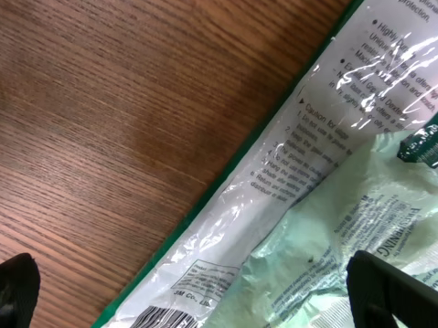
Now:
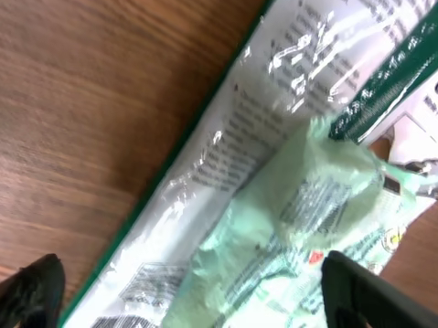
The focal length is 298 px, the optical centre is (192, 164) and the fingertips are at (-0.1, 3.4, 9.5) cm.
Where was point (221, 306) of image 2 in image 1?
[267, 315]
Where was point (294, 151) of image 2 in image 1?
[357, 165]
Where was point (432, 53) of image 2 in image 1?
out of view
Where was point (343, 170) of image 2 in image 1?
[410, 190]
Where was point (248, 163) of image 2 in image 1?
[308, 175]
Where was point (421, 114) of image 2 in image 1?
out of view
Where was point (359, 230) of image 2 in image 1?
[427, 258]
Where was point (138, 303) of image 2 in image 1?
[187, 299]
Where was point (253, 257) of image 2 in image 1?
[305, 269]
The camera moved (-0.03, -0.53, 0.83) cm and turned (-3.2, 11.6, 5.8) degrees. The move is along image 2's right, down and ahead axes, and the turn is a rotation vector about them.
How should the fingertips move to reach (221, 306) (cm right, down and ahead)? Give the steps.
Same point in image 1: (267, 315)
Lens distortion: small
Corrected for the turn = (267, 315) rotated by (3.2, -11.6, -5.8) degrees = (217, 285)
Disparity in y = 285 - 306 = -21 px
Pixels from centre = 285 - 164 = 121 px
Depth = (focal length · move down - pixels from centre · move ahead) / disparity = (298 · (-0.53) - 121 · 0.83) / (-21) = (-157.94 - 100.43) / (-21) = -258.37 / (-21) = 12.3 cm
Right of the camera = (x - centre x) · depth / focal length = (221 - 192) · 12.3 / 298 = 1.2 cm
Down from the camera = (y - centre y) · depth / focal length = (306 - 164) · 12.3 / 298 = 5.9 cm
Offset = (right, down, depth) - fingertips = (1.2, 5.9, 12.3) - (-0.1, 3.4, 9.5) = (1.3, 2.5, 2.8) cm
Between the fingers? no
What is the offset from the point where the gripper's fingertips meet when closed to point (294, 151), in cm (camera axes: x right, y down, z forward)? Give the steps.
Same point in image 1: (357, 165)
Lens distortion: small
Corrected for the turn = (357, 165) rotated by (3.2, -11.6, -5.8) degrees = (284, 136)
Disparity in y = 136 - 151 = -15 px
Pixels from centre = 136 - 164 = -28 px
Depth = (focal length · move down - pixels from centre · move ahead) / disparity = (298 · (-0.53) - (-28) · 0.83) / (-15) = (-157.94 - (-23.24)) / (-15) = -134.7 / (-15) = 9.0 cm
Right of the camera = (x - centre x) · depth / focal length = (294 - 192) · 9.0 / 298 = 3.1 cm
Down from the camera = (y - centre y) · depth / focal length = (151 - 164) · 9.0 / 298 = -0.4 cm
Offset = (right, down, depth) - fingertips = (3.1, -0.4, 9.0) - (-0.1, 3.4, 9.5) = (3.2, -3.8, -0.5) cm
Between the fingers? no
